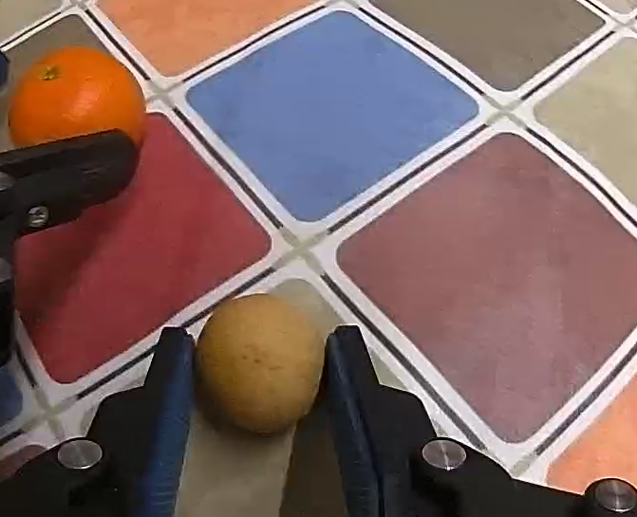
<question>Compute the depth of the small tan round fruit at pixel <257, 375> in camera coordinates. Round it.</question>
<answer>About 0.11 metres.</answer>
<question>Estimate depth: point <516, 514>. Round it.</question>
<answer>It's roughly 0.07 metres from the lens.</answer>
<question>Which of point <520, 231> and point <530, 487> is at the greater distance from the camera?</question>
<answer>Point <520, 231>.</answer>
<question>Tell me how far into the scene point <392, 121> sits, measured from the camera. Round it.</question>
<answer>Somewhere near 0.17 metres.</answer>
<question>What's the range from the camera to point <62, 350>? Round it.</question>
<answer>It's roughly 0.14 metres from the lens.</answer>
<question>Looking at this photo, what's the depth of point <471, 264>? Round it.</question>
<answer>Around 0.14 metres.</answer>
